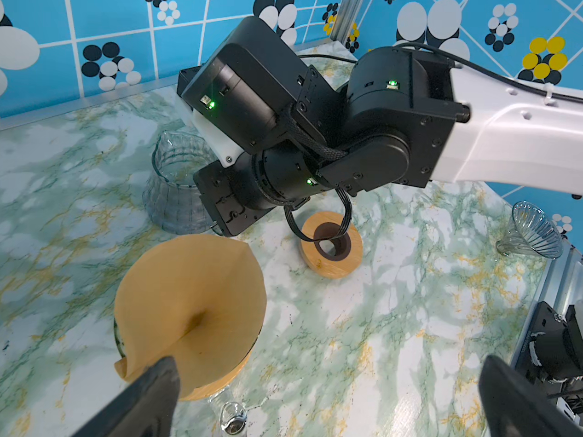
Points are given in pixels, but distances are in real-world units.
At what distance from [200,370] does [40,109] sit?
1.571 ft

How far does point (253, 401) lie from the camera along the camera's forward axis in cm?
37.3

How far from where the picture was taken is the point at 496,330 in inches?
19.44

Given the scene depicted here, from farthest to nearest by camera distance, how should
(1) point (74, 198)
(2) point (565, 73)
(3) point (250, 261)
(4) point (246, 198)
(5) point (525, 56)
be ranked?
(5) point (525, 56), (2) point (565, 73), (1) point (74, 198), (4) point (246, 198), (3) point (250, 261)

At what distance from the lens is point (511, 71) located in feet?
1.91

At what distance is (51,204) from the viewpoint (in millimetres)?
420

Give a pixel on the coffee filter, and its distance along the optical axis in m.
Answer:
(191, 302), 0.271 m

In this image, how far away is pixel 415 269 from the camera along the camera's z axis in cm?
51.1

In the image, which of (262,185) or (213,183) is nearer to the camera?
(262,185)

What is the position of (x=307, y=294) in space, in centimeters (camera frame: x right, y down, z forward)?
(2.6, 9.9, 44.6)

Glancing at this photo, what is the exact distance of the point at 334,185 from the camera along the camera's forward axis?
0.712ft

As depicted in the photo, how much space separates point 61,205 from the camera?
1.386 ft

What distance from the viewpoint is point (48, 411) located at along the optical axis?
0.33 m

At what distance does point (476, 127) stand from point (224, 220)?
22.7cm

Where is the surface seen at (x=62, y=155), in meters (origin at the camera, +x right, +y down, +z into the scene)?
(-0.306, -0.083, 0.453)

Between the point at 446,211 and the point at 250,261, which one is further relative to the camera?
the point at 446,211

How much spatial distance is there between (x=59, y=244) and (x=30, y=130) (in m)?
0.17

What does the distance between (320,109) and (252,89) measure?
1.89 inches
